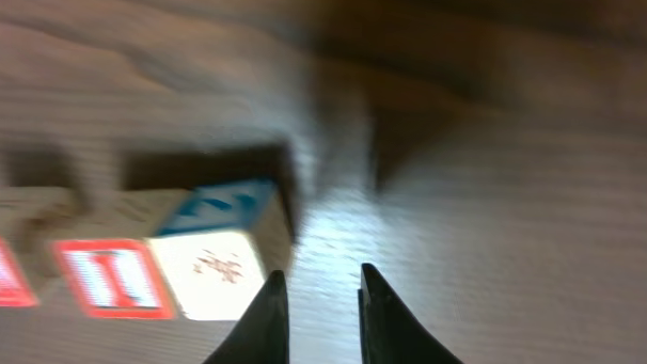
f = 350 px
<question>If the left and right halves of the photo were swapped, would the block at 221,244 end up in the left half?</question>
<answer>no</answer>
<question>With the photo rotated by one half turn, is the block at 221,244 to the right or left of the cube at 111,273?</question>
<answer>left</answer>
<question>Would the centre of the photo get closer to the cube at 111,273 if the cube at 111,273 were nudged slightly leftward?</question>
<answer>no</answer>
